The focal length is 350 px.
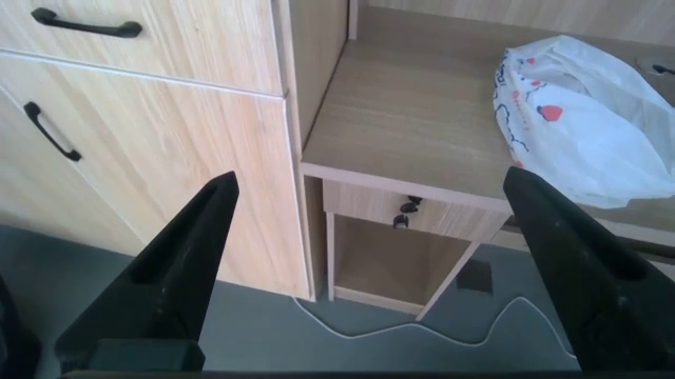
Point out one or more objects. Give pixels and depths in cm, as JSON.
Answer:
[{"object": "shopping bag", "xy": [585, 116], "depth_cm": 42.0}, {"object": "drawers", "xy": [87, 24], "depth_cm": 38.7}]

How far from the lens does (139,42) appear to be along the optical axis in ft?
1.287

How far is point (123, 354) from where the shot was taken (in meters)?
0.064

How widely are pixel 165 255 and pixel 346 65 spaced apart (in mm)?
604

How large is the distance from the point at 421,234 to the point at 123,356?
1.073m

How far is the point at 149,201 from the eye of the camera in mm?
721

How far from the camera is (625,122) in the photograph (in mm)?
406

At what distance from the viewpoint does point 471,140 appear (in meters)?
0.536

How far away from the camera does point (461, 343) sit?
1.040m

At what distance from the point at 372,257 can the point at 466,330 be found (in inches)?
14.54

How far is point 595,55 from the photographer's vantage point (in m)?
0.555

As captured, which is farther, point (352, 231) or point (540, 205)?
point (352, 231)

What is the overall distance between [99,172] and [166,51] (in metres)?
0.403

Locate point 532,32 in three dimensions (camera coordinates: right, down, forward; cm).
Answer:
(40.9, -35.5, 71.7)

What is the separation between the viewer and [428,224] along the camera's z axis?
1.900ft

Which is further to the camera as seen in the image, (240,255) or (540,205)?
(240,255)

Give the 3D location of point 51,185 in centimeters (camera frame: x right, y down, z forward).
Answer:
(-65.9, -3.3, 78.1)

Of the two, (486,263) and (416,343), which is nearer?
(416,343)
